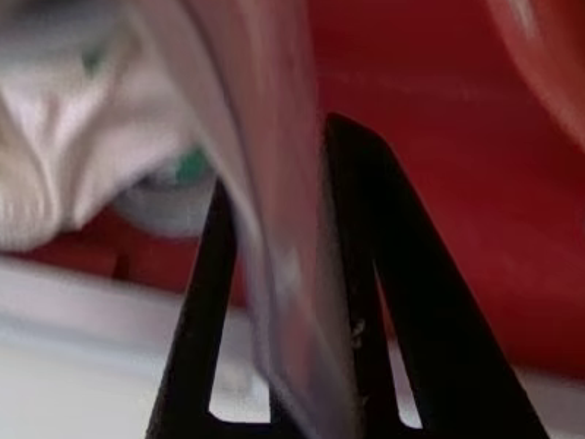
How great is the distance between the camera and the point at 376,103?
52.5 cm

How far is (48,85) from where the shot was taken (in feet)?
1.053

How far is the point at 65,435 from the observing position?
46.8 centimetres

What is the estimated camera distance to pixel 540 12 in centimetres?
16.4

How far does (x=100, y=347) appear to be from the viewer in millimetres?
454

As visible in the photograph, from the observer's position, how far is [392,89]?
1.718 ft

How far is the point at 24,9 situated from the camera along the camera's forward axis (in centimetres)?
27.3

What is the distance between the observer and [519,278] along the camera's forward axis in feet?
1.649

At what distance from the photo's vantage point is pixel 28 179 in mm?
358
